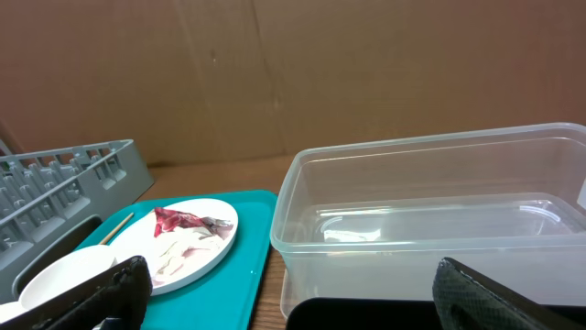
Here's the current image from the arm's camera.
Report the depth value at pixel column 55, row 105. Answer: 72.2 centimetres.
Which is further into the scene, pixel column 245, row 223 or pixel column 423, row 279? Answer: Pixel column 245, row 223.
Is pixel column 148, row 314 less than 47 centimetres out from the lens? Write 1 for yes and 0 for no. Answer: 1
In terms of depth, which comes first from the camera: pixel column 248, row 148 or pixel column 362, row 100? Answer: Pixel column 362, row 100.
